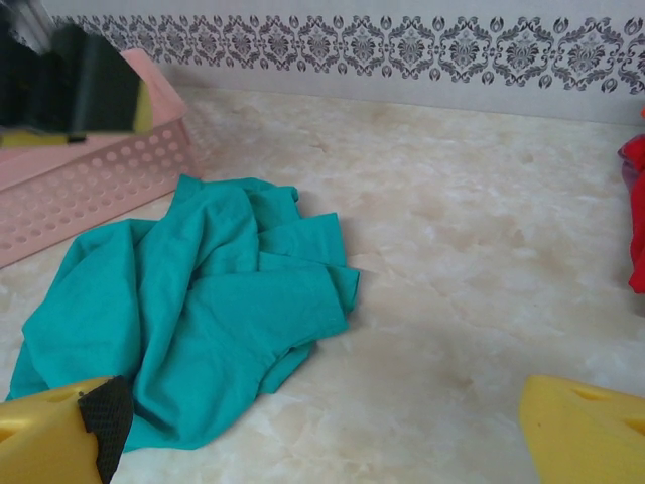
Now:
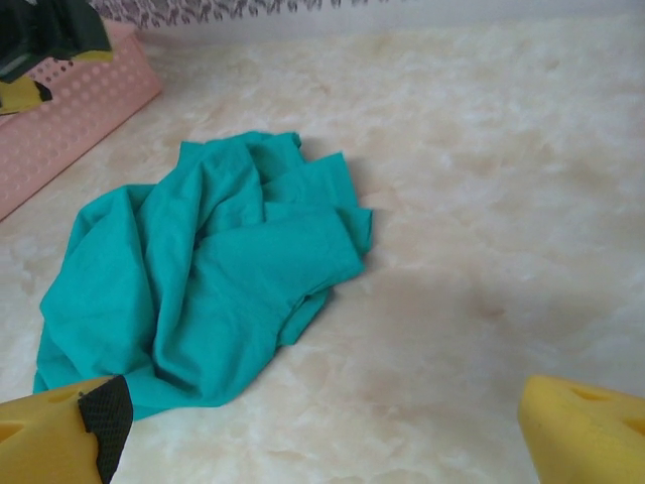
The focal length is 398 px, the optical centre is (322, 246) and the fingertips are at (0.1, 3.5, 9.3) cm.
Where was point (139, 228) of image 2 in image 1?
[137, 263]
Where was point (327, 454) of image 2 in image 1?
out of view
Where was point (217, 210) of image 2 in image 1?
[214, 254]
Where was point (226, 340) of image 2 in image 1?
[209, 383]
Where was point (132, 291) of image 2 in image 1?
[122, 326]
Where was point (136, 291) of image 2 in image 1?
[127, 326]
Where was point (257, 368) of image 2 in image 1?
[236, 414]
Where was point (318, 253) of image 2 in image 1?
[306, 307]
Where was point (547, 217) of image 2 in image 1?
[516, 298]
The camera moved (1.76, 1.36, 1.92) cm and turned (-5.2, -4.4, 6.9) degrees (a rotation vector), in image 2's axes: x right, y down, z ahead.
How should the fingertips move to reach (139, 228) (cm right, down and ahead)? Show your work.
In image 1: (137, 263)
Lens distortion: small
Without the rotation = (137, 263) rotated by (5.2, 4.4, -6.9) degrees = (174, 247)
Shift in x = 174 - 139 = 35 px
Pixels from centre = 174 - 322 = -148 px
Depth = (focal length * move right - pixels from centre * move ahead) / shift = (398 * 1.76 - (-148) * 1.92) / 35 = (700.48 - (-284.16)) / 35 = 984.64 / 35 = 28.1 cm
Right of the camera = (x - centre x) * depth / focal length = (139 - 322) * 28.1 / 398 = -12.9 cm
Down from the camera = (y - centre y) * depth / focal length = (228 - 246) * 28.1 / 398 = -1.3 cm
Offset = (right, down, depth) - fingertips = (-12.9, -1.3, 28.1) - (0.1, 3.5, 9.3) = (-13.0, -4.8, 18.8) cm
Would the fingertips close on that exact spot? no
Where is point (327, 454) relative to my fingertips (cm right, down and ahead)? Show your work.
In image 1: out of view, so can't triangulate
Estimated depth ≈ 22.3 cm
Right of the camera ≈ 0.2 cm
Down from the camera ≈ 11.8 cm
Offset = (right, down, depth) - fingertips = (0.2, 11.8, 22.3) - (0.1, 3.5, 9.3) = (0.1, 8.3, 13.0) cm
Would the fingertips close on that exact spot? no
